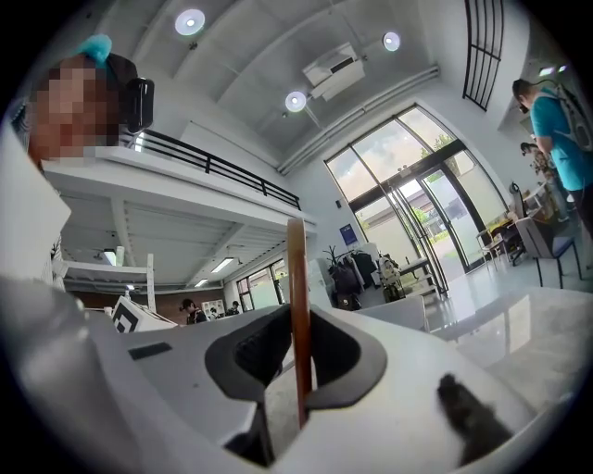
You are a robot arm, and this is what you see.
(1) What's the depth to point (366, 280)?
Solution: 2591 millimeters
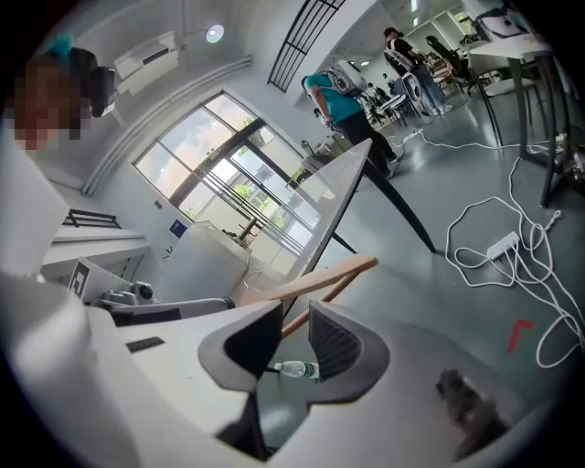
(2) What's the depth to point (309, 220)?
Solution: 311 millimeters
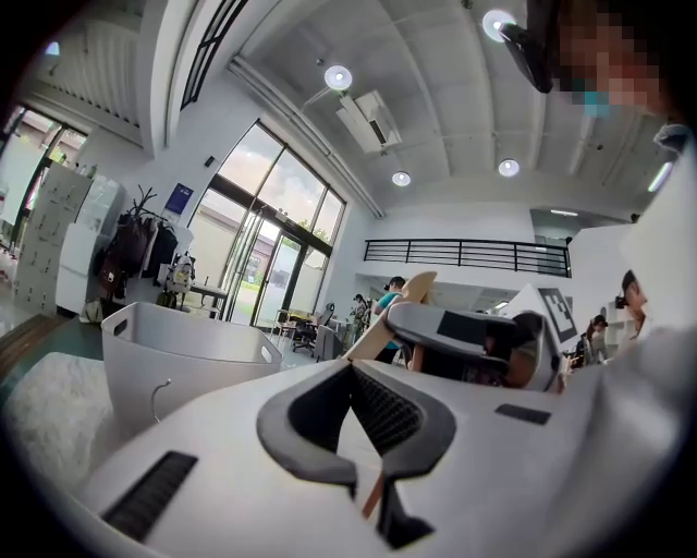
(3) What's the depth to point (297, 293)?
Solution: 4149 millimeters
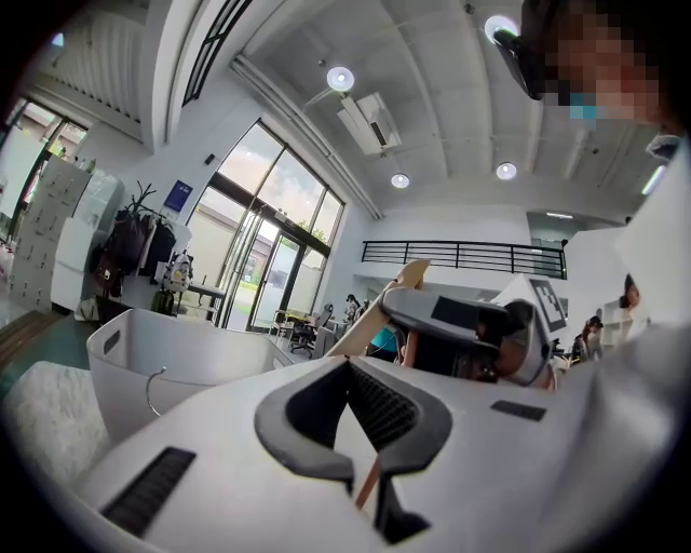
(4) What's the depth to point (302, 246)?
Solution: 4097 millimeters
